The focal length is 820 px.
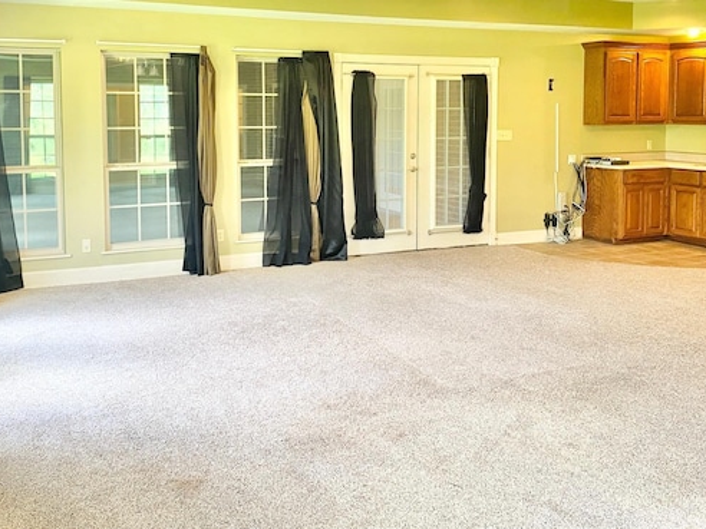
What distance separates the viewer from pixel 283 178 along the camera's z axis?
8.00 metres

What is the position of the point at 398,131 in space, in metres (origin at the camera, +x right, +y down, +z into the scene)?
(0.48, -1.41, 8.75)

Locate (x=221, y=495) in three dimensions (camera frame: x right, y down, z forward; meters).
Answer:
(-0.50, 0.89, 3.14)

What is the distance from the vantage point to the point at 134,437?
3.70m

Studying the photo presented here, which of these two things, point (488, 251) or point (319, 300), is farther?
point (488, 251)

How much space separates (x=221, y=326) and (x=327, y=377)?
1.42 m

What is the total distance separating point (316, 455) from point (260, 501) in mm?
483

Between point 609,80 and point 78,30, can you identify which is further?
point 609,80

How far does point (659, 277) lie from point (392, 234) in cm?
273

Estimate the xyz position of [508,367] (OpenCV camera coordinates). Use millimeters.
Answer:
(896, 596, 4794)

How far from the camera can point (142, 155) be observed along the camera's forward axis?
24.7 feet

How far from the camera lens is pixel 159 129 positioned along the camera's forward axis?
24.7 ft

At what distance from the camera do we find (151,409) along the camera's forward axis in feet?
13.4

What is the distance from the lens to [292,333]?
559 centimetres

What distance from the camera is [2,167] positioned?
6744 mm

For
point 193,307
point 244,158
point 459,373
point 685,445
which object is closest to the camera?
point 685,445

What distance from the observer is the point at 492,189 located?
30.6 ft

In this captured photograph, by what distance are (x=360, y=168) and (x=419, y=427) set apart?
4.97m

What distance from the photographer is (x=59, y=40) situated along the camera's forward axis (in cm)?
694

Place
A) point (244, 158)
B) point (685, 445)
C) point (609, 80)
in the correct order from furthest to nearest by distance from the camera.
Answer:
point (609, 80) > point (244, 158) > point (685, 445)

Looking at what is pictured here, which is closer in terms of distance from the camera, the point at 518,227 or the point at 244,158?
the point at 244,158

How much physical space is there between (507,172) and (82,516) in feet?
23.8

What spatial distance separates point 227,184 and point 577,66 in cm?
441
